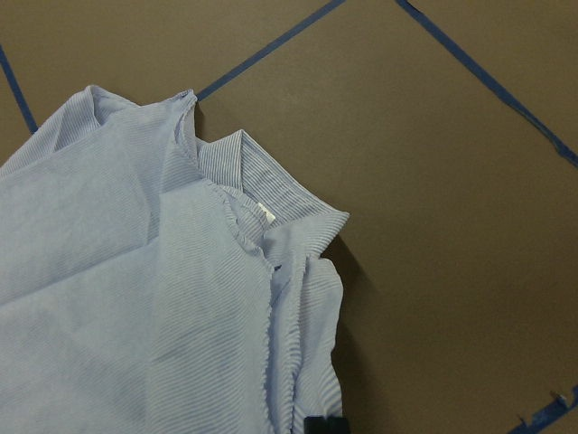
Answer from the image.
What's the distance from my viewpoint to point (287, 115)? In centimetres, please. It's 40.1 centimetres away.
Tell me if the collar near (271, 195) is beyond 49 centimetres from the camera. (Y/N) N
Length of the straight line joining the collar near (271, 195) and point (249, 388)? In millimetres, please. approx 169 millimetres
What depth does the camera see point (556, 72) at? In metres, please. It's about 0.357 metres away.
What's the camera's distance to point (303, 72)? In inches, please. About 16.2 inches.
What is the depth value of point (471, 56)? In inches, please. Its depth is about 14.9 inches.
